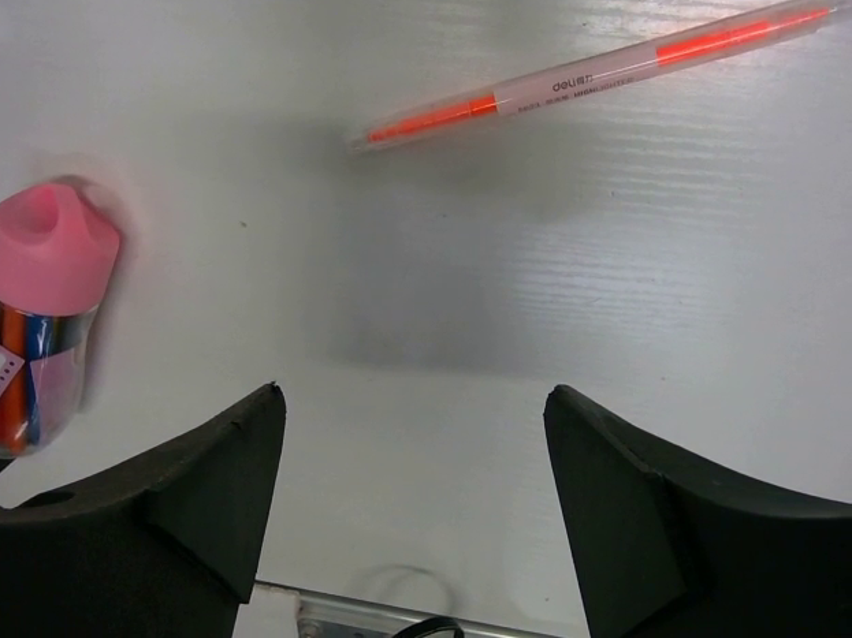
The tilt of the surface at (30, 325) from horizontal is 23 deg.
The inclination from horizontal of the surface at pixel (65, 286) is 50 deg.
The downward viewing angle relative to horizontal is 59 deg.
